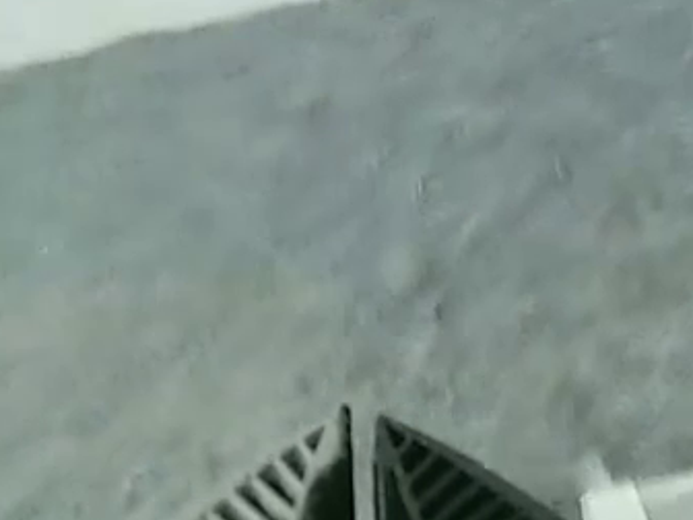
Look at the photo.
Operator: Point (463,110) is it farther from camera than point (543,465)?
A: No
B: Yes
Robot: B: Yes
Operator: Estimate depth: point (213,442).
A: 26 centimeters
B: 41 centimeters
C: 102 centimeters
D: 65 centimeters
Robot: A: 26 centimeters
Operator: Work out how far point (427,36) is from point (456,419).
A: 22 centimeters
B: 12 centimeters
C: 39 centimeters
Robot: A: 22 centimeters
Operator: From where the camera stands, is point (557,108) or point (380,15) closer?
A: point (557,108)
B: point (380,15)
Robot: A: point (557,108)
